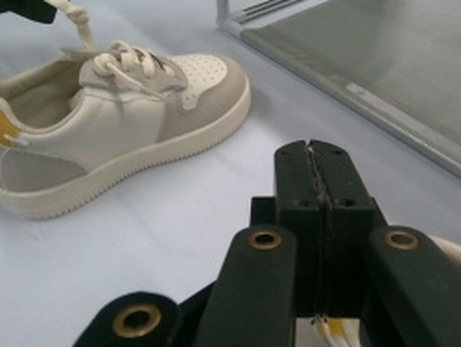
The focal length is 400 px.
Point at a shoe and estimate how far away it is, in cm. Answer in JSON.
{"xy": [115, 109], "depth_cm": 20.5}
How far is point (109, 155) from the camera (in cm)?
21.7
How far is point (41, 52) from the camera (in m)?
0.343
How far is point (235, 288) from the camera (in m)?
0.059
